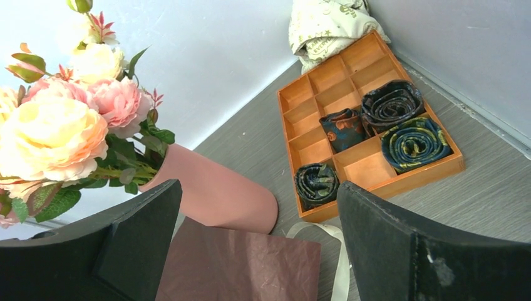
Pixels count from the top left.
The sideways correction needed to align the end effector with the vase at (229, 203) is 5.2 centimetres left.
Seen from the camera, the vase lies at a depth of 46.5 centimetres.
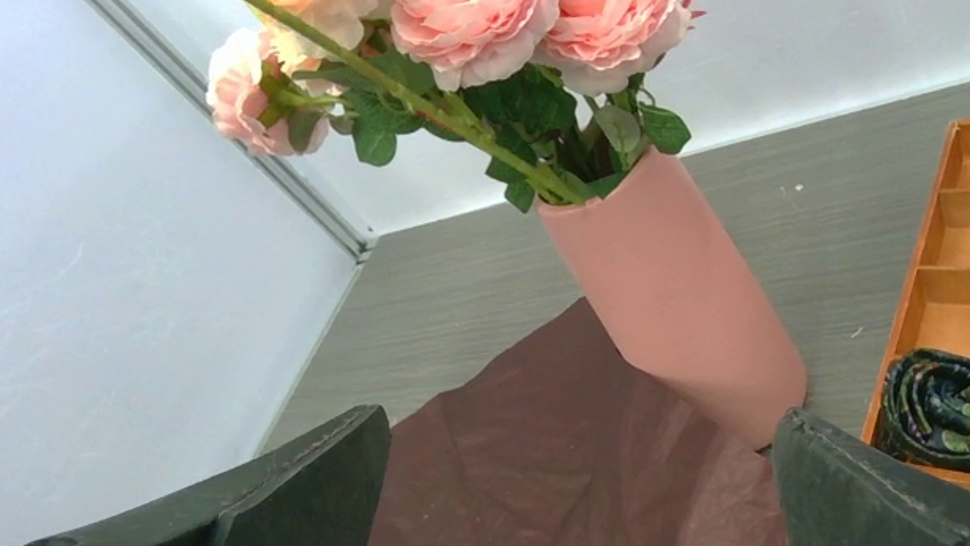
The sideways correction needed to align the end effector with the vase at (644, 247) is 3.7 centimetres right.
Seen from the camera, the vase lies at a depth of 40.6 centimetres.
